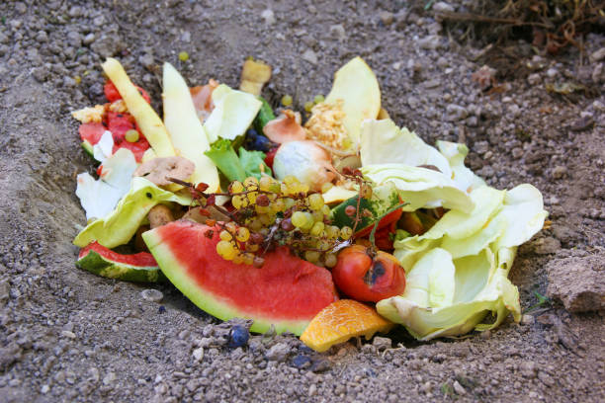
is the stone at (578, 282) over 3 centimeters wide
yes

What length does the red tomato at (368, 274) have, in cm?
7.0

